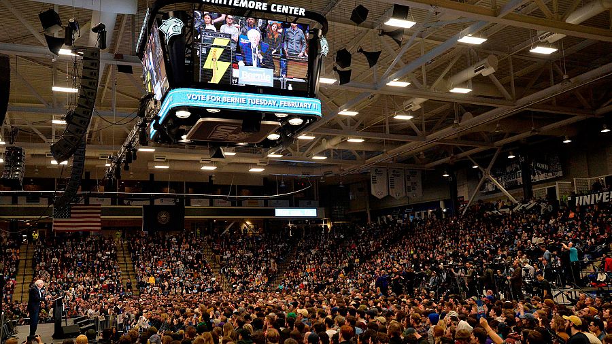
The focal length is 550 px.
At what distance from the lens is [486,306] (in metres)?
13.2

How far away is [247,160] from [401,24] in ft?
57.7

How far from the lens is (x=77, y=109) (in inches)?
338

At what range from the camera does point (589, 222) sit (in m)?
21.5

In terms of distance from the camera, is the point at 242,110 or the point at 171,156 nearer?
the point at 242,110

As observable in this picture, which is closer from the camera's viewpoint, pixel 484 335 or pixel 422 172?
pixel 484 335

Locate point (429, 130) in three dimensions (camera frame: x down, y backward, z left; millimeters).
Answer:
(-2104, -27438, -6209)

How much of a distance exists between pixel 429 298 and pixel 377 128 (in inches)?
488

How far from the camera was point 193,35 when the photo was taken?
7273 millimetres

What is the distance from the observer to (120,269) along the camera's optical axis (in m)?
34.5

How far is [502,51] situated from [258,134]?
1081cm

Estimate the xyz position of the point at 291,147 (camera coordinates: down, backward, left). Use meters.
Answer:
(-1.25, -27.36, 0.73)

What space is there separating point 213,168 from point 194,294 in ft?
21.7

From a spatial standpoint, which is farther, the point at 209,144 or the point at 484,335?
the point at 209,144

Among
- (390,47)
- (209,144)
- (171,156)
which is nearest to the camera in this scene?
(209,144)

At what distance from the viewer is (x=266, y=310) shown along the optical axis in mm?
12711

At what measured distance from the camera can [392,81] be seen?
15.0 m

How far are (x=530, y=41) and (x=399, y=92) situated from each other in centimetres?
400

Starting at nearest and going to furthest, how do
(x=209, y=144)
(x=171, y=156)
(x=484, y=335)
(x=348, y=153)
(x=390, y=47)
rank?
1. (x=484, y=335)
2. (x=209, y=144)
3. (x=390, y=47)
4. (x=171, y=156)
5. (x=348, y=153)

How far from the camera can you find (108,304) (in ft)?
71.4

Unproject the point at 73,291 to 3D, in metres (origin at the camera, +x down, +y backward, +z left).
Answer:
(5.96, -27.09, 11.54)

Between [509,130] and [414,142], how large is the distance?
4.07 m

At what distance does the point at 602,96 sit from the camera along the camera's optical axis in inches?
826
